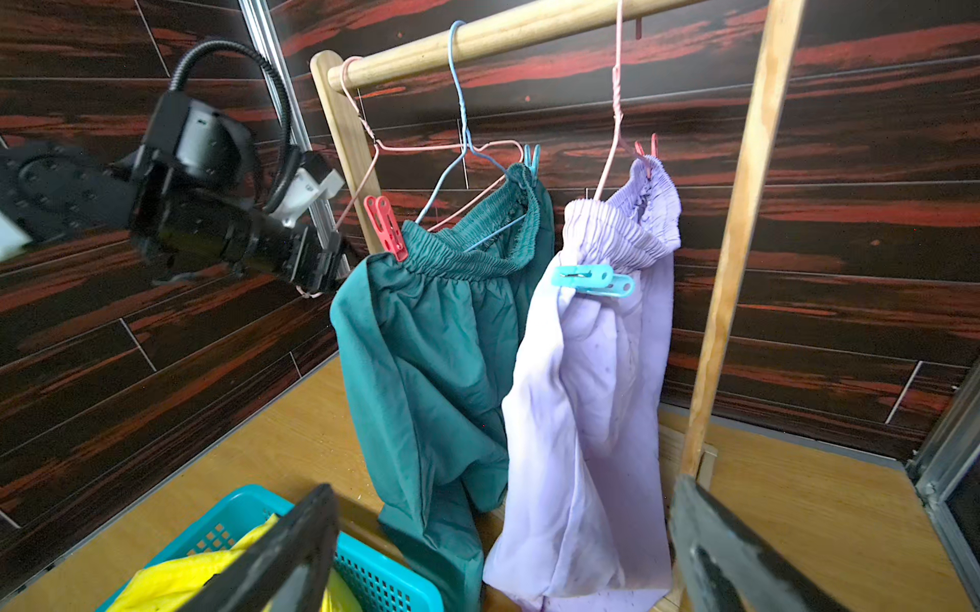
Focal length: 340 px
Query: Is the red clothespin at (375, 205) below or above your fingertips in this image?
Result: Above.
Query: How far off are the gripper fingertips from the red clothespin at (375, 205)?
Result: Roughly 254 mm.
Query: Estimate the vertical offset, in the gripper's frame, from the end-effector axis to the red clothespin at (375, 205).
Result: Up 28 mm.
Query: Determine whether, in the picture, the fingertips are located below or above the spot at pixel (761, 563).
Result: Above.
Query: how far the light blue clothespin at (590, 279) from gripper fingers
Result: Roughly 135 mm.
